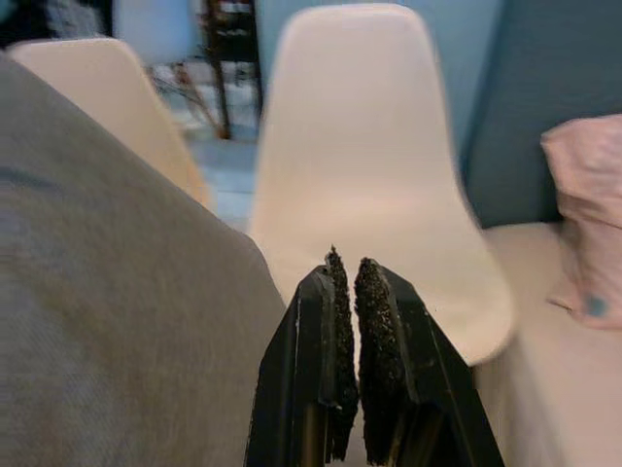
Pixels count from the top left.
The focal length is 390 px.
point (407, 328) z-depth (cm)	8
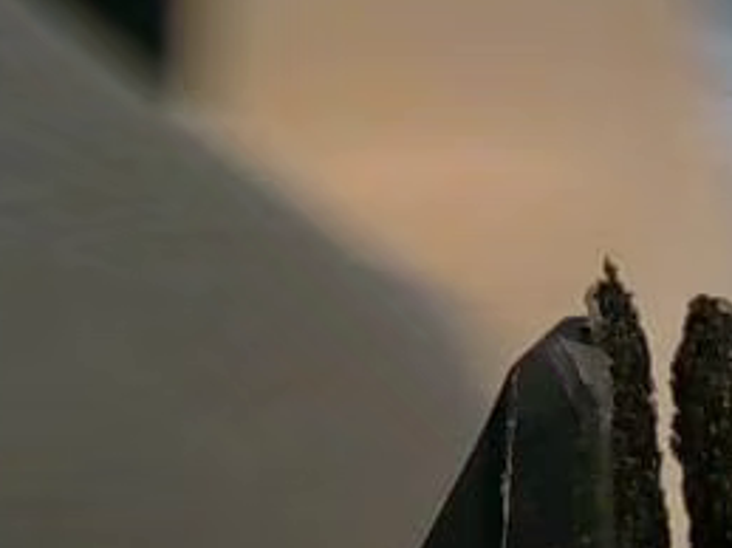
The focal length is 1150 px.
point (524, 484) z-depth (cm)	8
